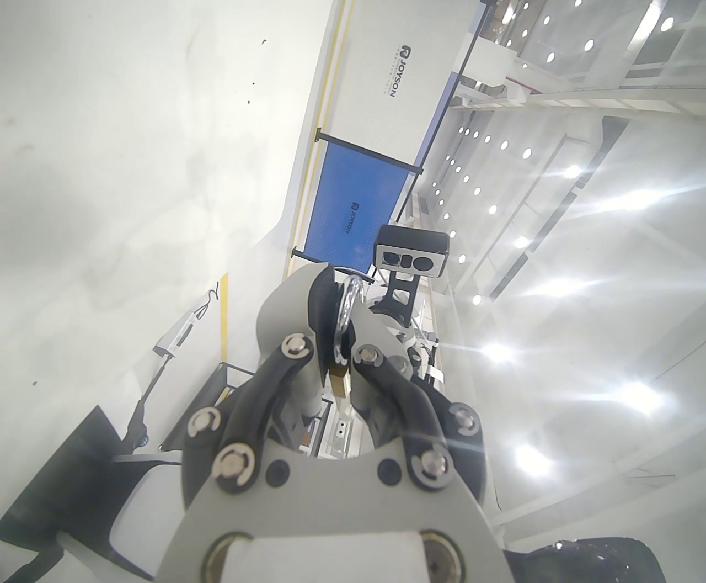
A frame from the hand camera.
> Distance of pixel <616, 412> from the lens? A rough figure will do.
Around 312 cm.
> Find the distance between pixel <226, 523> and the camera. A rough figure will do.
About 5 cm.
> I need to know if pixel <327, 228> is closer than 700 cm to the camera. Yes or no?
yes
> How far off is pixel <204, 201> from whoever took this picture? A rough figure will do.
Somewhere near 31 cm.
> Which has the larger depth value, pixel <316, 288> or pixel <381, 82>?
My answer is pixel <381, 82>.
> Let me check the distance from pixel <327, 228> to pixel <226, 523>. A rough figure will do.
Close to 340 cm.
